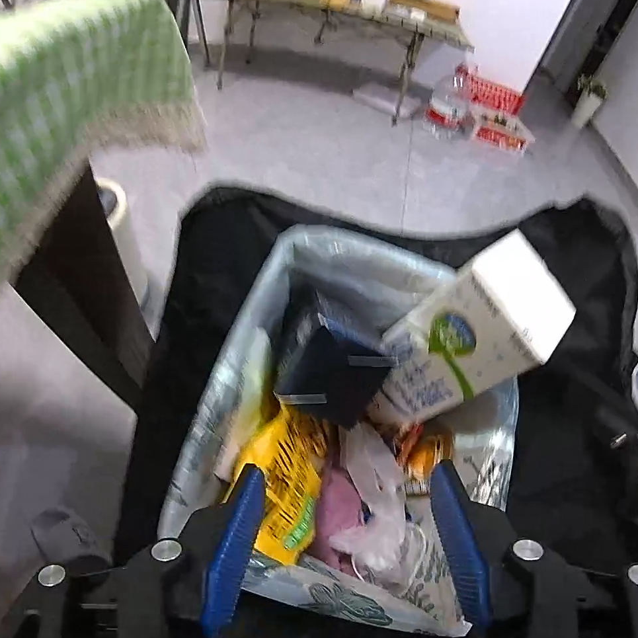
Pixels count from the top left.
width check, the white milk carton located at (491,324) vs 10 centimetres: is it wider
No
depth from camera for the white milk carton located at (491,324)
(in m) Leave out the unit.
0.23
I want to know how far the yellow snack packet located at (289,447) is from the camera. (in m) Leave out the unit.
0.27
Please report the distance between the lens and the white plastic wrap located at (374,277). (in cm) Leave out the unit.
33
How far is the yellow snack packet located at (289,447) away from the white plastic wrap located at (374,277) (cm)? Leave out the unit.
15
